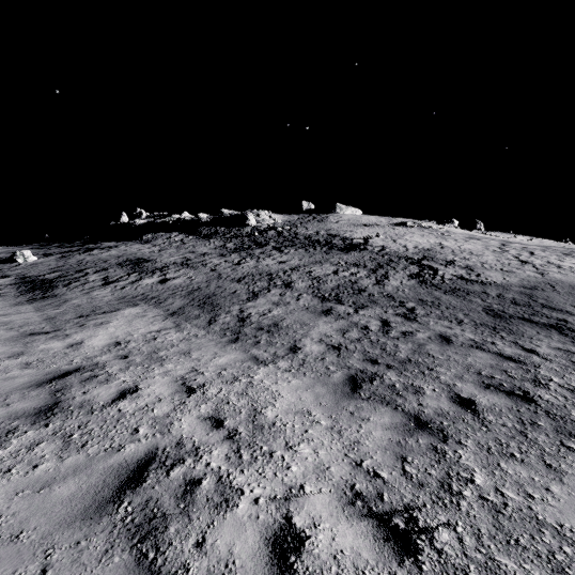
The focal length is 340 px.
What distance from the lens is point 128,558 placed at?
282 centimetres

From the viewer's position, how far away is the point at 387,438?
476cm

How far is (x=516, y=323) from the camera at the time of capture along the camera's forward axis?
36.3ft

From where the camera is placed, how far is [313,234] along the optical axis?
3959cm

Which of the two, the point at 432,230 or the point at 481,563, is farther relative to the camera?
the point at 432,230

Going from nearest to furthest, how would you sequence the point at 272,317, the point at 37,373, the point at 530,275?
the point at 37,373, the point at 272,317, the point at 530,275

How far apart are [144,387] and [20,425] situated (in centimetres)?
185

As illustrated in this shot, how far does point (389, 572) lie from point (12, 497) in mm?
3770

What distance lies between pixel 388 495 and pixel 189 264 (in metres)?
21.9

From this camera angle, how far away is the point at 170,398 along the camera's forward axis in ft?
18.9

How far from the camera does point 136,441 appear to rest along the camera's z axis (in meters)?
4.45

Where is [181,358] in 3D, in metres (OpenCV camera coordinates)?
(-2.52, 1.68, 7.99)

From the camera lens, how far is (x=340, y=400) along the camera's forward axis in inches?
235

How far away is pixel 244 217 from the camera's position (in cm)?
4696

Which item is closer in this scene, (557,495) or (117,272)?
(557,495)

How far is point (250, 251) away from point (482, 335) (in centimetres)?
2184

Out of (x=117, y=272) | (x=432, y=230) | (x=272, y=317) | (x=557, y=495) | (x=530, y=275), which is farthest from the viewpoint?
(x=432, y=230)

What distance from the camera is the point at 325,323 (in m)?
11.0

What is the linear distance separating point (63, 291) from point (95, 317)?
6.97m

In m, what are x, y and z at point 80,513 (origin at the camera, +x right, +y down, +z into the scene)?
(-2.03, 2.22, 3.27)

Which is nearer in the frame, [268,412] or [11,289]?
[268,412]

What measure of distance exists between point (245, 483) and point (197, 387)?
2.81m

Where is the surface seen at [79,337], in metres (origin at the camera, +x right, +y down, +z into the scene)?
(-5.94, 1.42, 9.62)
